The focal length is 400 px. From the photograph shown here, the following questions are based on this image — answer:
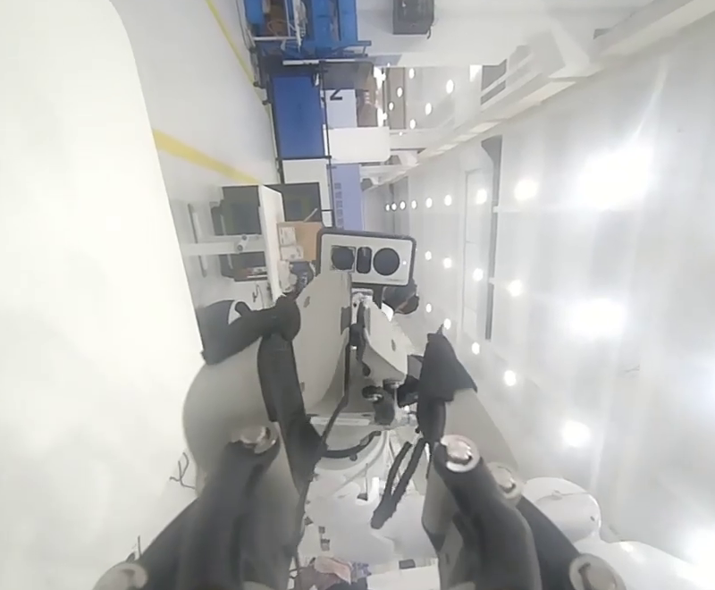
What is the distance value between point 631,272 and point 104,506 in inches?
171.36

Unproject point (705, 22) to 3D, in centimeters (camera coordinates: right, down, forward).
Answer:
(279.4, -210.6, 347.5)

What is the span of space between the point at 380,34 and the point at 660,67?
3.177 meters

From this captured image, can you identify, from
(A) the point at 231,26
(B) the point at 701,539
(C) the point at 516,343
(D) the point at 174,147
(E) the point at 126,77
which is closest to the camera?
(E) the point at 126,77

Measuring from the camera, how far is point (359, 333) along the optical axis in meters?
0.201

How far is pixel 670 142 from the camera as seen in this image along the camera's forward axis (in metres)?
3.467

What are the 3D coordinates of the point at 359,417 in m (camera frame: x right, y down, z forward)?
(0.002, 0.066, 0.198)

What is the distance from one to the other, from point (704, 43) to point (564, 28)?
1495 millimetres

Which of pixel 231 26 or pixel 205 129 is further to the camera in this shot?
pixel 231 26

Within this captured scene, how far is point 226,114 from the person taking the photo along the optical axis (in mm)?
4028

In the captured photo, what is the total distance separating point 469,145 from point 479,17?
5.912ft

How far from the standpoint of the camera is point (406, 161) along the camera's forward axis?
7.471m

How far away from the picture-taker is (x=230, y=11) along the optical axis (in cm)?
482.9

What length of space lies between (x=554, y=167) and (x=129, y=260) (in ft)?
17.828

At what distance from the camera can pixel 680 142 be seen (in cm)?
337.7

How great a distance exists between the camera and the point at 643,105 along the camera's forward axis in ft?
12.926

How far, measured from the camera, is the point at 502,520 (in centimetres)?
7.3

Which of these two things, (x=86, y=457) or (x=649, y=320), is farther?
(x=649, y=320)

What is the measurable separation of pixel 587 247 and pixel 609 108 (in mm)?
1375

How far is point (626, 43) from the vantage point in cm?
415.6

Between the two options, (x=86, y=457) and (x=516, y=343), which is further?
(x=516, y=343)

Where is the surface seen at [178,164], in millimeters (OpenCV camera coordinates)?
(-1057, -730, 2572)

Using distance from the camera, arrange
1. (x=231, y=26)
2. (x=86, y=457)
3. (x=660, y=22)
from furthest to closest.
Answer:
(x=231, y=26) > (x=660, y=22) > (x=86, y=457)
